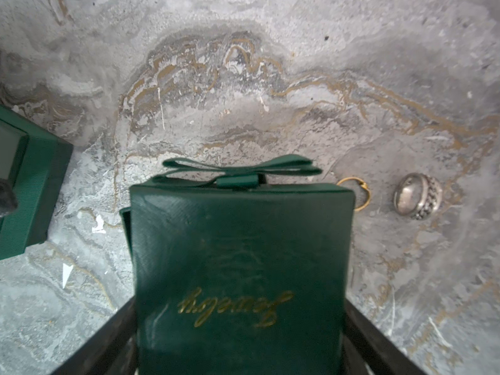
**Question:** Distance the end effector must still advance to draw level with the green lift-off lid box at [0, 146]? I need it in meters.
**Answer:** 0.063m

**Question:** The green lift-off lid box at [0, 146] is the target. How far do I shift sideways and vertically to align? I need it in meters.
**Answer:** Left: 0.151m and up: 0.050m

